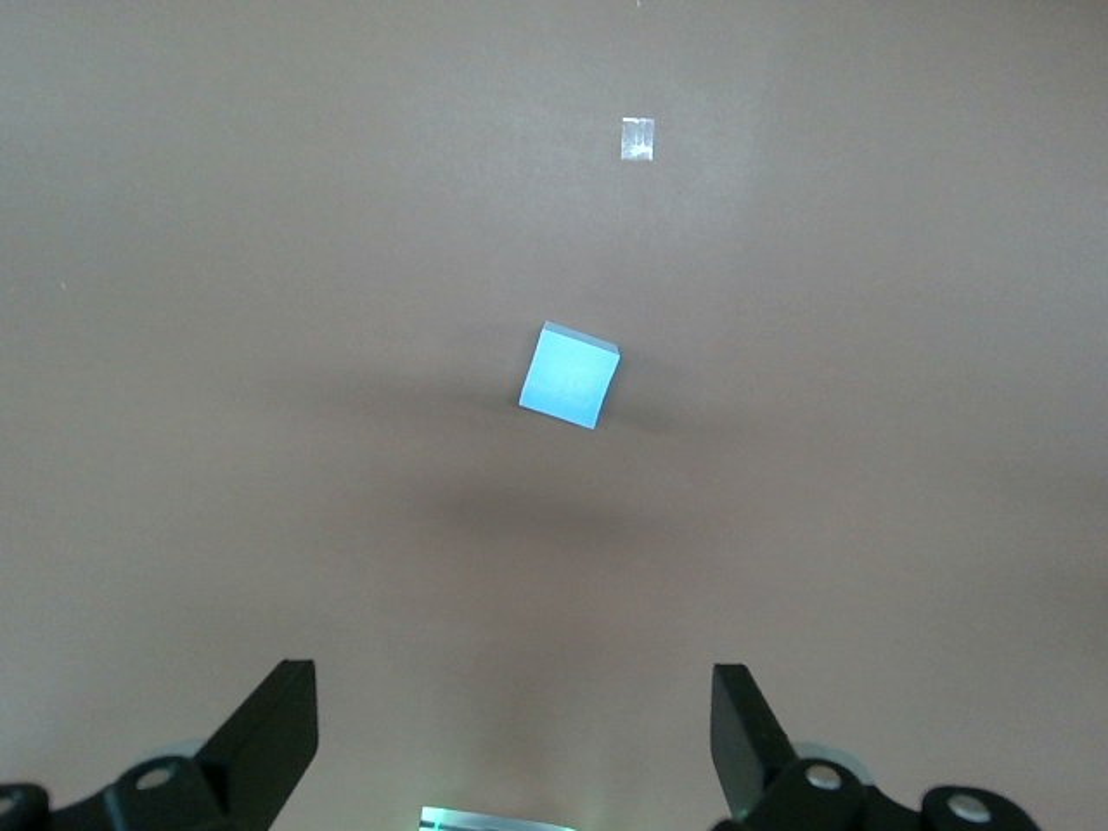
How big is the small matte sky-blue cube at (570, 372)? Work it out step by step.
True span ≈ 6.6 cm
Opposite edges: (556, 416), (584, 334)
Apparent span = sqrt((584 - 556)^2 + (416 - 334)^2) = 87 px
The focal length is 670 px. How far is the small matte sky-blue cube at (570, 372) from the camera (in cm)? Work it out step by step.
Distance = focal length * true span / apparent span = 670 * 6.6 / 87 = 50.8 cm
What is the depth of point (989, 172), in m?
0.507
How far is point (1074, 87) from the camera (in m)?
0.491
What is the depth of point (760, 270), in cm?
53.0
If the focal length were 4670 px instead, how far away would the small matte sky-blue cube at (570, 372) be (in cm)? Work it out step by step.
Distance = focal length * true span / apparent span = 4670 * 6.6 / 87 = 354.3 cm
